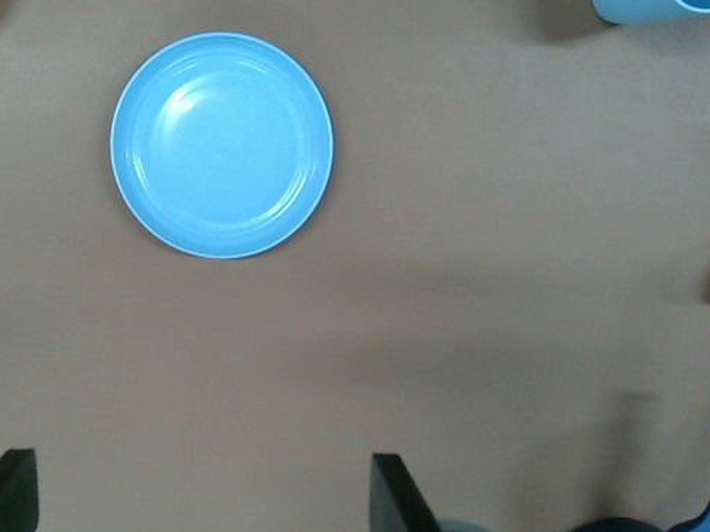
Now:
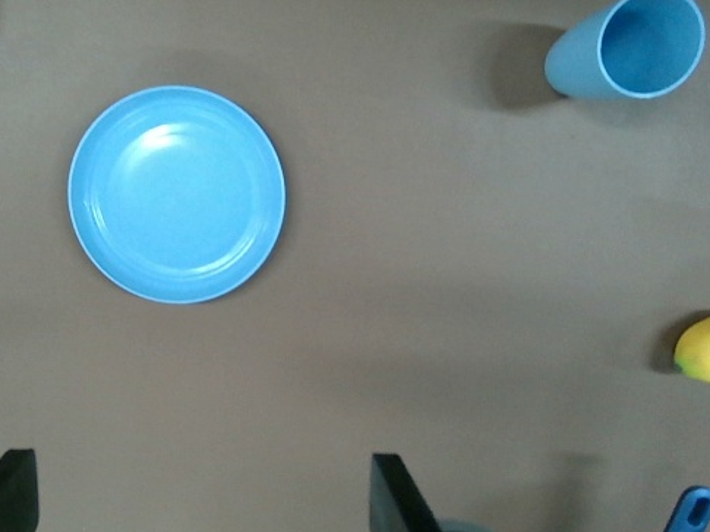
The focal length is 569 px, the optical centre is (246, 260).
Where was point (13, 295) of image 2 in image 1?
[56, 260]
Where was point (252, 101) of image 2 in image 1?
[294, 46]
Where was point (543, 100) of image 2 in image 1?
[591, 30]
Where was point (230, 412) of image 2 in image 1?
[282, 368]
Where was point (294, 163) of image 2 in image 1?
[339, 108]
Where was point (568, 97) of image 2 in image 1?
[618, 25]
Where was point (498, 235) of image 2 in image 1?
[548, 173]
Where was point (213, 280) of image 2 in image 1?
[261, 233]
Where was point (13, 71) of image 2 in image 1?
[46, 26]
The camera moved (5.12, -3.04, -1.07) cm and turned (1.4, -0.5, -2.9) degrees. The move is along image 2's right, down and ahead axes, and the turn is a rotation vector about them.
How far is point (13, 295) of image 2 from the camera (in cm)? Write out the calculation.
Same point in image 1: (56, 260)
Lens distortion: small
Corrected for the turn = (56, 260) rotated by (-1.4, 0.5, 2.9) degrees = (61, 264)
Shift in x = 61 − 13 = 48 px
Pixels from centre = 61 − 246 = -185 px
Depth = (focal length × move right − pixels from centre × move ahead) ÷ shift = (569 × 5.12 − (-185) × (-1.07)) ÷ 48 = (2913.28 − 197.95) ÷ 48 = 2715.33 ÷ 48 = 56.6 cm
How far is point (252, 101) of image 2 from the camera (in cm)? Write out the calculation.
Same point in image 1: (294, 46)
Lens distortion: small
Corrected for the turn = (294, 46) rotated by (-1.4, 0.5, 2.9) degrees = (309, 64)
Shift in x = 309 − 252 = 57 px
Pixels from centre = 309 − 246 = 63 px
Depth = (focal length × move right − pixels from centre × move ahead) ÷ shift = (569 × 5.12 − 63 × (-1.07)) ÷ 57 = (2913.28 − (-67.41)) ÷ 57 = 2980.69 ÷ 57 = 52.3 cm
